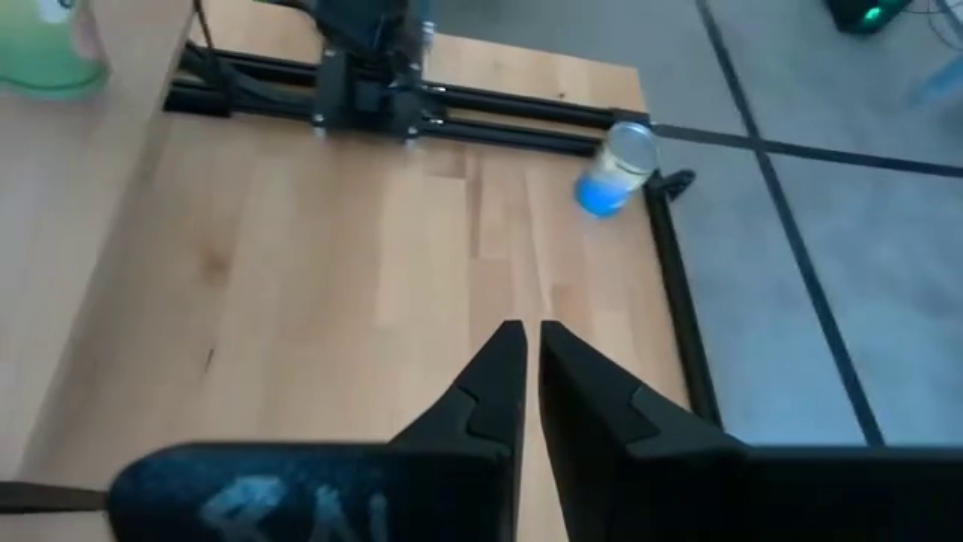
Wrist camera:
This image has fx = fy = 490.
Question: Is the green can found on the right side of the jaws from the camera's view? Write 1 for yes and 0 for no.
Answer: 0

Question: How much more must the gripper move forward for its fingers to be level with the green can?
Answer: 24.4 cm.

